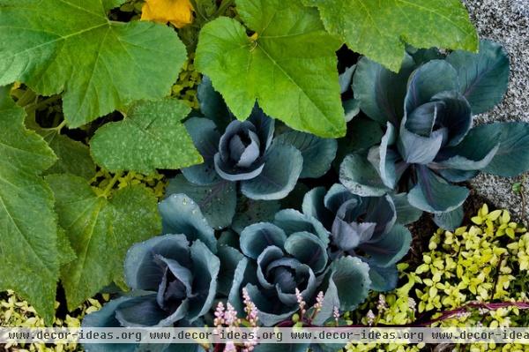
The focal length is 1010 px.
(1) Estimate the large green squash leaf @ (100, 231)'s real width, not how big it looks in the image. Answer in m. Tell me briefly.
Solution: The real width of the large green squash leaf @ (100, 231) is roughly 0.23m.
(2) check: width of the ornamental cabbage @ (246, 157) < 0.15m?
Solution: nope
